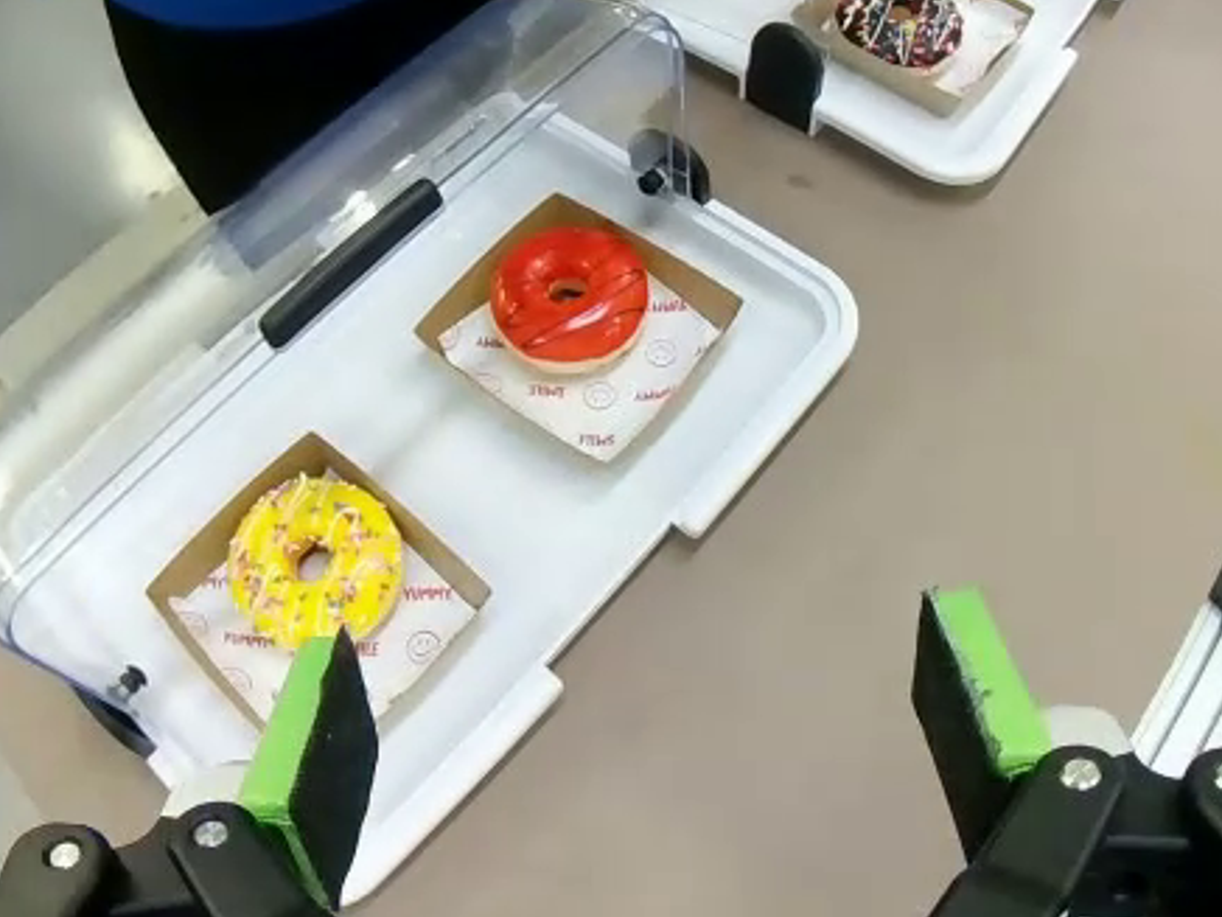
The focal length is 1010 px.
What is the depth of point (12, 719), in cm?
48.1
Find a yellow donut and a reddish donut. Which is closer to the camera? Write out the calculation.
Yellow donut: pixel (306, 514), depth ≈ 50.8 cm
Reddish donut: pixel (567, 290), depth ≈ 58.0 cm
Comparison: 50.8 < 58.0
Closer to the camera: yellow donut
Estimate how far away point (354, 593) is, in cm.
48.4
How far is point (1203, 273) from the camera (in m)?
0.60
